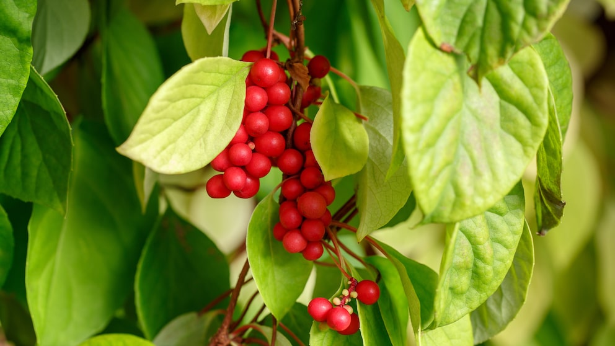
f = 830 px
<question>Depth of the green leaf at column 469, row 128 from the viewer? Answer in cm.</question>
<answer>20.8 cm</answer>
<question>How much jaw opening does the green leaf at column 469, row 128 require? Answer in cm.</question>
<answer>4.6 cm</answer>
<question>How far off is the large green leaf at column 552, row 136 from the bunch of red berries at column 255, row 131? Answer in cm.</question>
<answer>8.6 cm</answer>
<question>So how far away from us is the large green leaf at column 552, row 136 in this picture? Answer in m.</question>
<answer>0.241 m</answer>
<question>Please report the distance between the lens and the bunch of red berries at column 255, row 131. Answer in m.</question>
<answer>0.238 m</answer>
